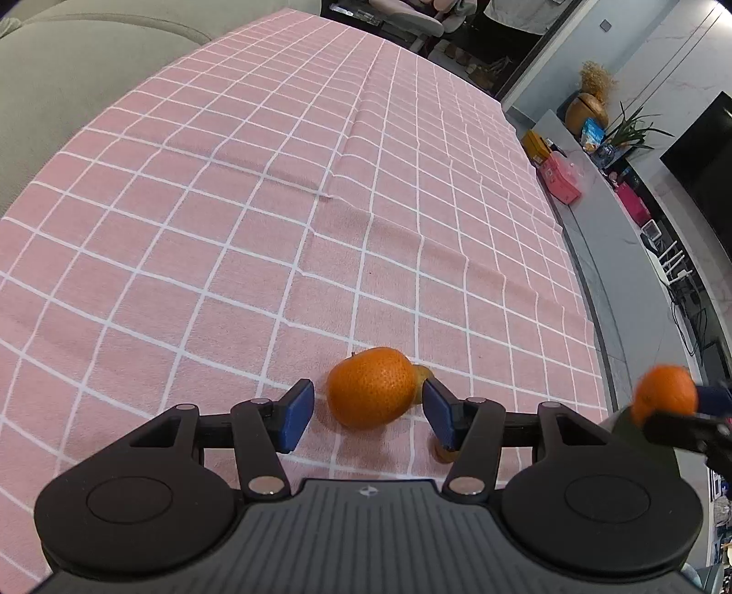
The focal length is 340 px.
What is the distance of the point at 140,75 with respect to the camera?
273mm

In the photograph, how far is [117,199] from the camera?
182 millimetres

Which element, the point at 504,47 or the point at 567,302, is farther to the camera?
the point at 504,47

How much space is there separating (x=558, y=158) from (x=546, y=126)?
2.214 feet

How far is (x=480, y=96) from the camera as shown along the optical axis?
27.77 inches

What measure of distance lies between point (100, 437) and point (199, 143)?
0.757ft

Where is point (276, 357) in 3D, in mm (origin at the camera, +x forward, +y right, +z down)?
(182, -50, 30)

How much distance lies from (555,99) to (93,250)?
307.7 cm

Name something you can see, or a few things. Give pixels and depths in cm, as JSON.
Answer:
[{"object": "pink checked tablecloth", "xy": [275, 206], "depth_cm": 23.6}]

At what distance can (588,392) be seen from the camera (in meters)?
0.29

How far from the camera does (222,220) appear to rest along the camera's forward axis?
211 mm

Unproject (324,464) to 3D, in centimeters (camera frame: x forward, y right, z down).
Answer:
(16.3, -2.3, 8.4)

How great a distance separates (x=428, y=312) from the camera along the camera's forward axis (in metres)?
0.25

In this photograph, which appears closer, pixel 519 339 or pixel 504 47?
pixel 519 339

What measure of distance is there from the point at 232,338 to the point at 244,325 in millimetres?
11

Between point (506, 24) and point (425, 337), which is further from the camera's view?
point (506, 24)

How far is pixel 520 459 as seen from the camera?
21.6cm

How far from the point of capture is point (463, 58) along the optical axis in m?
2.85
